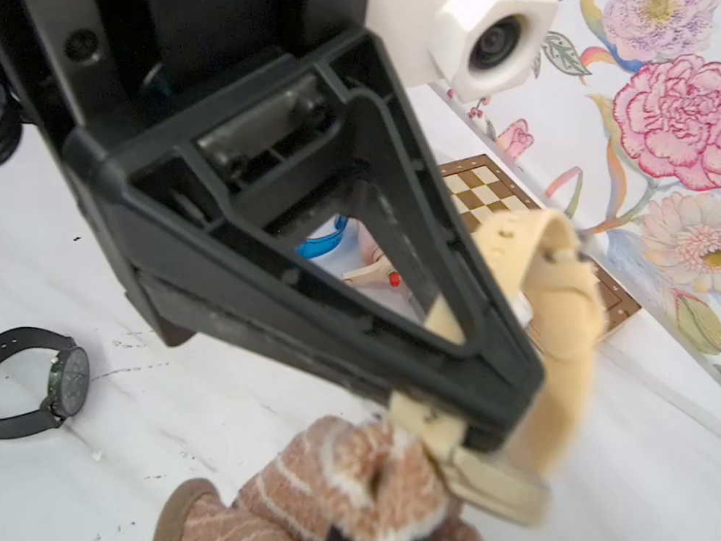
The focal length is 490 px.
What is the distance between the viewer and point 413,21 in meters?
0.136

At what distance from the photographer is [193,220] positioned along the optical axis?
0.284 ft

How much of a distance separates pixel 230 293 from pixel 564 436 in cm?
7.3

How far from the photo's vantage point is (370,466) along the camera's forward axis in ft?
0.284

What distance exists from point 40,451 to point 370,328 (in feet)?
1.030

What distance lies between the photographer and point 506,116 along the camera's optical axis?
0.708m

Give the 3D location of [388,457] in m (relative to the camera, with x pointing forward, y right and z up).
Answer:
(0.087, 0.005, -0.030)

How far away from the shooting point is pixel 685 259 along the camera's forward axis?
1.791 feet

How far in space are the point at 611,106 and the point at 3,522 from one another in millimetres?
662

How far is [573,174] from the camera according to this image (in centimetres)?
63.8

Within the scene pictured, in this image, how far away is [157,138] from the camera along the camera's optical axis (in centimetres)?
8.4

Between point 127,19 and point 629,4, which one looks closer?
point 127,19

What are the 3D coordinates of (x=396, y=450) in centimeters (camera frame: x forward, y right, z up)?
(8.8, 0.6, -2.9)

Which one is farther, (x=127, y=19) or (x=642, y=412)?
(x=642, y=412)

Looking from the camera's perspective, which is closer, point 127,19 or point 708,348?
point 127,19

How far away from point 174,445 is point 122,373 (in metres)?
0.064

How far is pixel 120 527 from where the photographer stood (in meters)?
0.300
